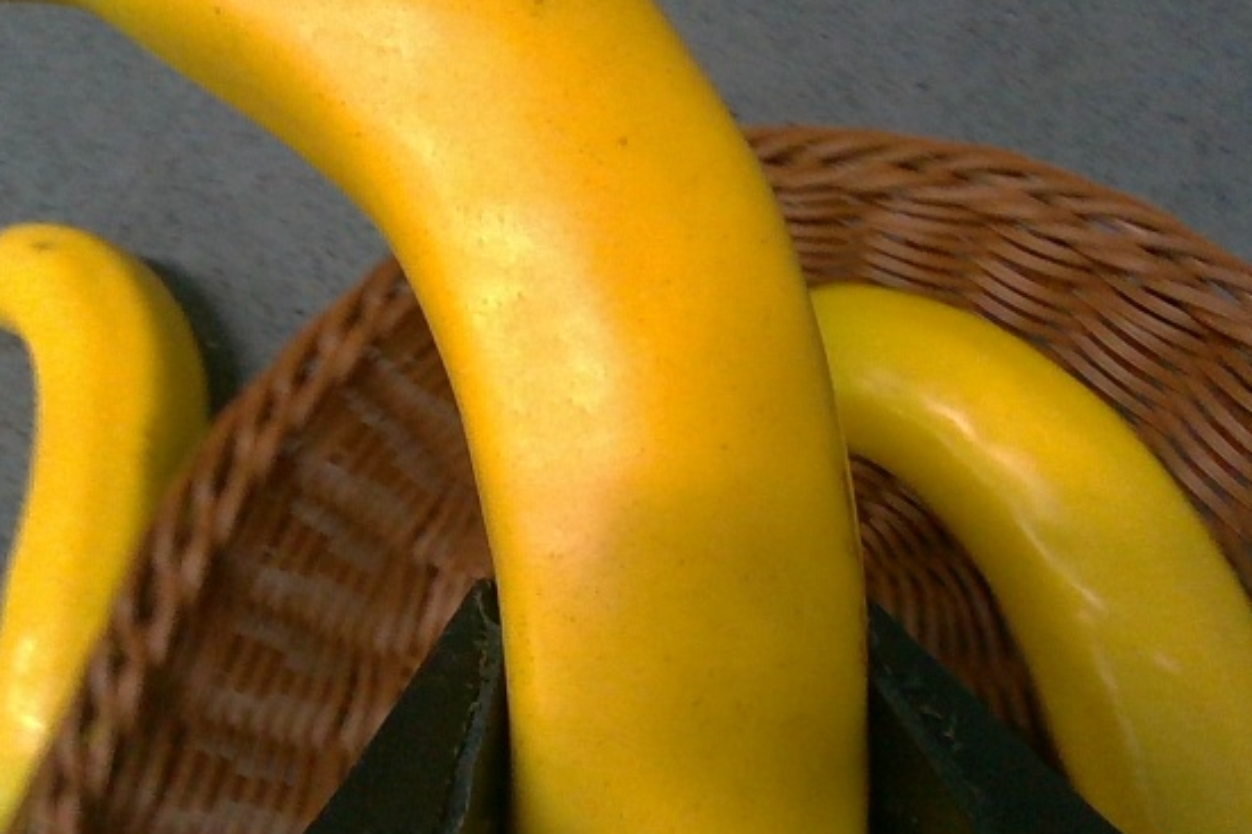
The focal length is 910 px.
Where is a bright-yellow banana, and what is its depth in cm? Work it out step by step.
Position in the image: (1132, 619)
Opposite edges: (1014, 632), (1193, 512)
Size in pixels = √((1193 - 1014)² + (632 - 512)²) = 216 px
Real size ≈ 4.2 cm
Depth = focal length · real size / size in pixels = 910 · 4.2 / 216 = 17.7 cm
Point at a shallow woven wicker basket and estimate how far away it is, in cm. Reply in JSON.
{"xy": [314, 551], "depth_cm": 20.0}
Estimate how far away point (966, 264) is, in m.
0.214
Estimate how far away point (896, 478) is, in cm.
21.4
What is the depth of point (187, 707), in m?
0.176
